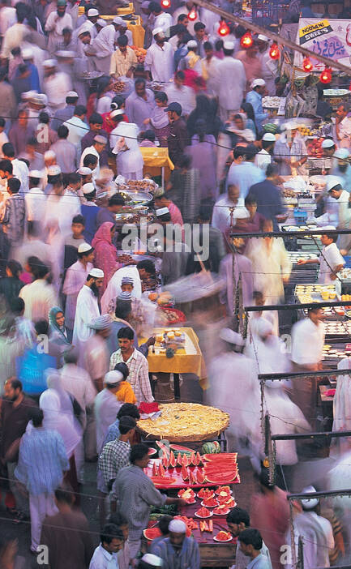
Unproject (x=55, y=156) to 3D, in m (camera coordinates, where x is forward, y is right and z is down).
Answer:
(14.40, -1.25, -1.33)

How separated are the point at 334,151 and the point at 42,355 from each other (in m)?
6.63

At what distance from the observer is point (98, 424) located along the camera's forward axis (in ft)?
34.2

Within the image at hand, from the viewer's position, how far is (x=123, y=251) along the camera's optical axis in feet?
44.7

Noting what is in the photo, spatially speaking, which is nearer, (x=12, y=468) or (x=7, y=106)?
(x=12, y=468)

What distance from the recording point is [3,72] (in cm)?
1658

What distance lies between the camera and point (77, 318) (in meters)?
11.3

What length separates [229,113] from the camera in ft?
54.9

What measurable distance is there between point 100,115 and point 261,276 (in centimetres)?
418

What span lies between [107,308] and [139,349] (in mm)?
702

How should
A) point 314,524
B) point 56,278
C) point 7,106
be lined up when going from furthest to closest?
point 7,106 > point 56,278 > point 314,524

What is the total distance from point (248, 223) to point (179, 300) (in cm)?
97

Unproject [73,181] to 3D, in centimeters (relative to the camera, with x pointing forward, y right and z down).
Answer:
(1301, -96, -97)

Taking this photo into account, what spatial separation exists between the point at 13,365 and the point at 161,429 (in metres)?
1.22

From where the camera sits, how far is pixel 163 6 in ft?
62.5

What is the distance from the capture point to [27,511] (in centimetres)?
996

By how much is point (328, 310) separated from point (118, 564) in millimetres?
4635

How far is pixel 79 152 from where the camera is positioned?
1501cm

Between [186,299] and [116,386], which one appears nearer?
[116,386]

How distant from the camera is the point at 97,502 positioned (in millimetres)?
10286

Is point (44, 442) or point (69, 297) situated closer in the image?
point (44, 442)

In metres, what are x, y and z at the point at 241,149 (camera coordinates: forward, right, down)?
(14.05, 0.67, -1.37)

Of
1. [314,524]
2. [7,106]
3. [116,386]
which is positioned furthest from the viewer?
[7,106]
